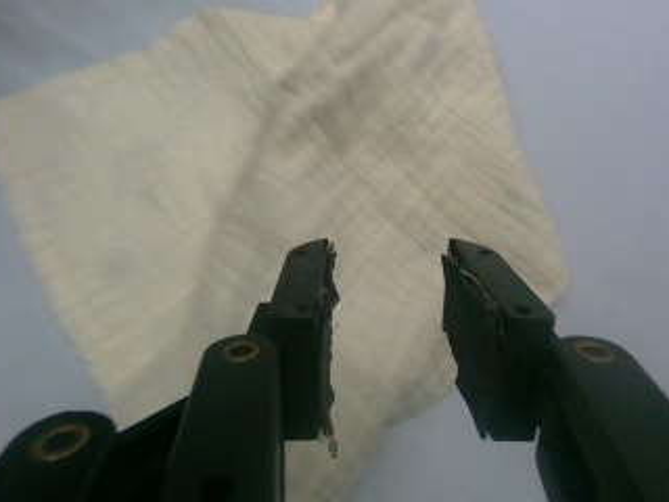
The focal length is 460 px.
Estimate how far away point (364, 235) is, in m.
0.22
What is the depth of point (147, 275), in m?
0.20
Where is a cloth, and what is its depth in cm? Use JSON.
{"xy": [264, 197], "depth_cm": 22.2}
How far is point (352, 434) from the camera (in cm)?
17.8
